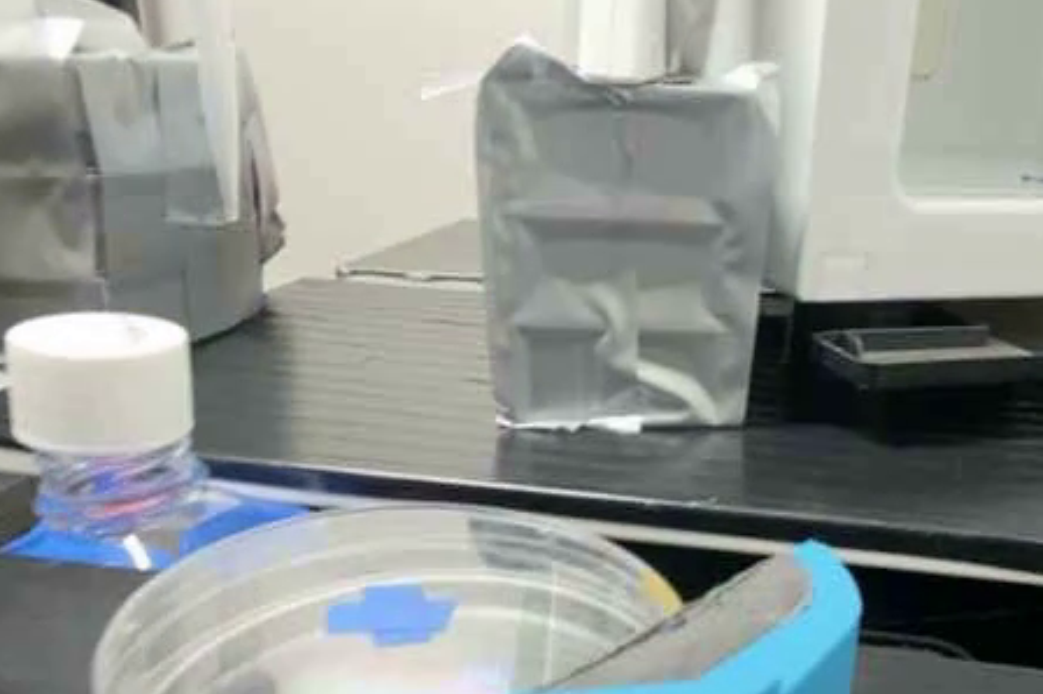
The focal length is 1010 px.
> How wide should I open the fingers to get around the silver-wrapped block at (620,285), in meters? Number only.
0.092
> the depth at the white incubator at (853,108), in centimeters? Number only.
33.4
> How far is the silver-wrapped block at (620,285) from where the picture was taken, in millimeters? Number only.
333
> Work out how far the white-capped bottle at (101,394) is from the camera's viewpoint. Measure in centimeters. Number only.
24.5
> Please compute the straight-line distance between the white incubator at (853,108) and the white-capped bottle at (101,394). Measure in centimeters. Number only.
23.7
